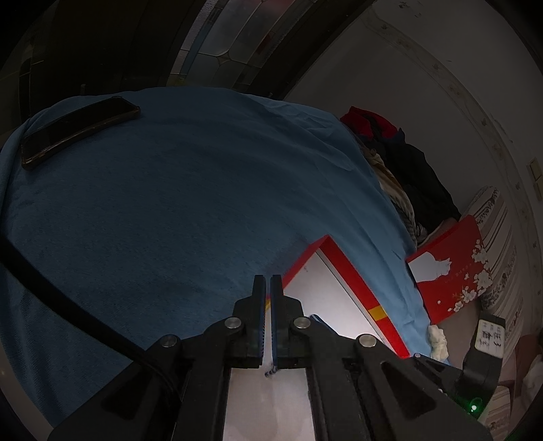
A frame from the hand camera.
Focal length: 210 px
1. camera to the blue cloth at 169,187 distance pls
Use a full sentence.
From where the picture was taken, the blue cloth at 169,187 is about 17.7 cm away.
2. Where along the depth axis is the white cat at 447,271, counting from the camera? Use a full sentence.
The photo places the white cat at 447,271 at a depth of 38.4 cm.
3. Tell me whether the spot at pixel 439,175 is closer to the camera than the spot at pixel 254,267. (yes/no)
no
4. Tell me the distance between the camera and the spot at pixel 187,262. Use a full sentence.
The spot at pixel 187,262 sits 15.5 cm from the camera.
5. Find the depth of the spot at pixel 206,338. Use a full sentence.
From the lens, the spot at pixel 206,338 is about 7.5 cm away.
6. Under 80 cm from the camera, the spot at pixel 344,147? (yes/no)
yes
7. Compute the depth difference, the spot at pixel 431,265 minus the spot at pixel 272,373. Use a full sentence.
The range offset of the spot at pixel 431,265 beyond the spot at pixel 272,373 is 26.1 cm.
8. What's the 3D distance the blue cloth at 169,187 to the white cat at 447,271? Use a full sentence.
The segment joining the blue cloth at 169,187 and the white cat at 447,271 has a length of 60.7 cm.
